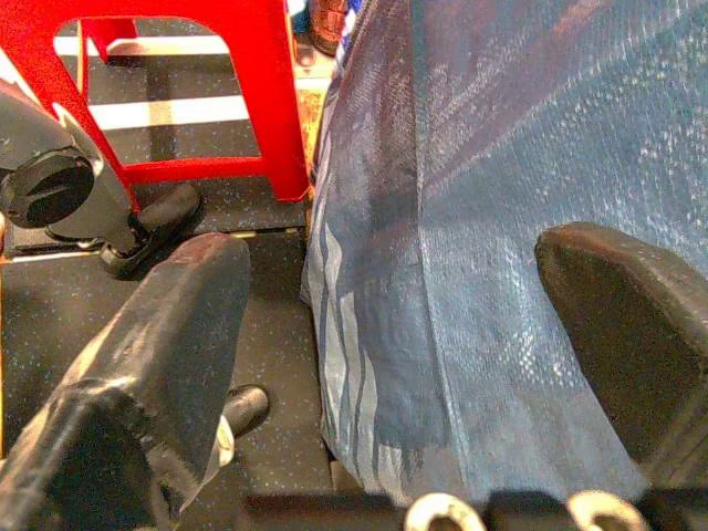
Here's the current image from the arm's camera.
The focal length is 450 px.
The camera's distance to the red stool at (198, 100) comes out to 32.6 inches.
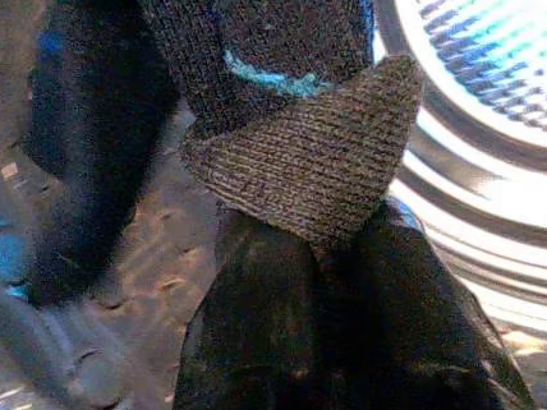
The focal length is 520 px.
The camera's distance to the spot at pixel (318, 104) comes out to 2.7 inches.
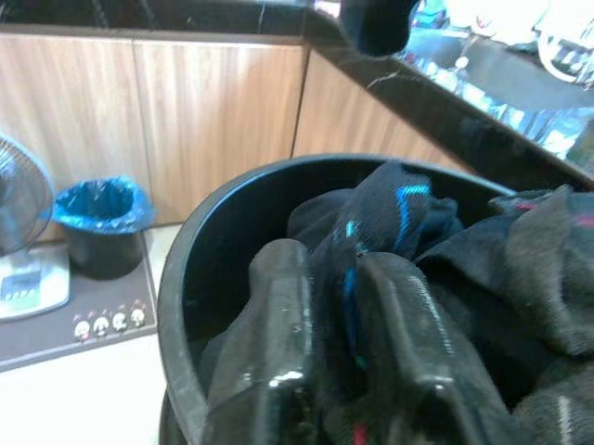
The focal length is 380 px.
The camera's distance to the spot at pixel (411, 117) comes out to 31.6 inches.
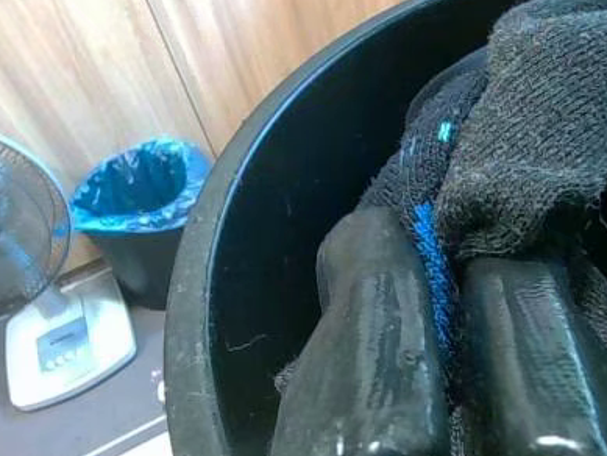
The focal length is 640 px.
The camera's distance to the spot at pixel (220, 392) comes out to 5.1 inches.
